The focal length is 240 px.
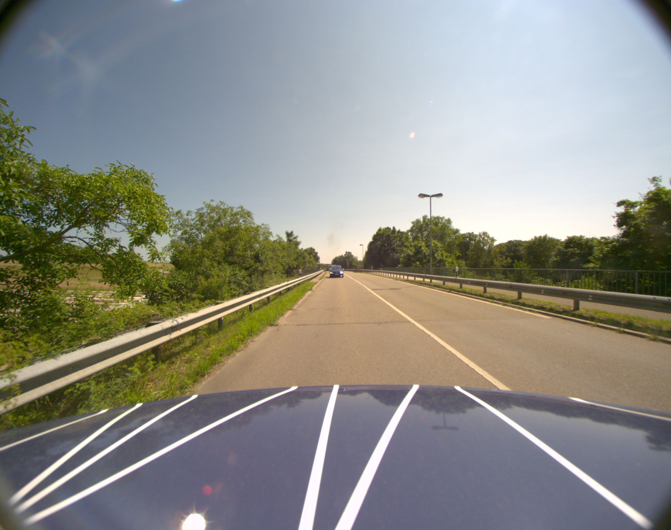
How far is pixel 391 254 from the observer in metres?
56.1

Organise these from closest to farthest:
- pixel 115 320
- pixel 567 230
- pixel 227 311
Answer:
pixel 115 320, pixel 227 311, pixel 567 230

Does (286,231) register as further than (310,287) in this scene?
Yes

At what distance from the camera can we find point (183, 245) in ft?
47.6

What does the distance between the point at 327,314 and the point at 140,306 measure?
2315 centimetres

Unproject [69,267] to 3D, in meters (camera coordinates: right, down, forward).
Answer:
(-5.76, 0.00, 5.08)

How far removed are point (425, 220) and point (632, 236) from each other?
63597 millimetres

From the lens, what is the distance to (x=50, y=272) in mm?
5654

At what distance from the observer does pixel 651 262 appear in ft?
29.4

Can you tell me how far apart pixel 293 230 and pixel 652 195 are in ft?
88.0

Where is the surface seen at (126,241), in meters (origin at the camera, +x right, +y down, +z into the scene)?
(-4.19, -0.53, 4.69)

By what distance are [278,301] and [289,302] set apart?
3.07 ft

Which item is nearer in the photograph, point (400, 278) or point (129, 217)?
point (129, 217)

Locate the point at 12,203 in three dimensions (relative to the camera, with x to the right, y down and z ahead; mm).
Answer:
(-5692, -1120, 4128)

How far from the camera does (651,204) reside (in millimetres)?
9390

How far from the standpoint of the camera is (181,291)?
11.9m

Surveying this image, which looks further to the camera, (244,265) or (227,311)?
(244,265)

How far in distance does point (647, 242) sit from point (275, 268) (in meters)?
17.3

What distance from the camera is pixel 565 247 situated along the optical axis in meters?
42.1

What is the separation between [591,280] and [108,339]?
17.5m

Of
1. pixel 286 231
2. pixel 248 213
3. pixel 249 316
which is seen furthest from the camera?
pixel 286 231

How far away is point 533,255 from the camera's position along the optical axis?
64571 mm

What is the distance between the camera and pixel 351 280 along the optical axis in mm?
19742
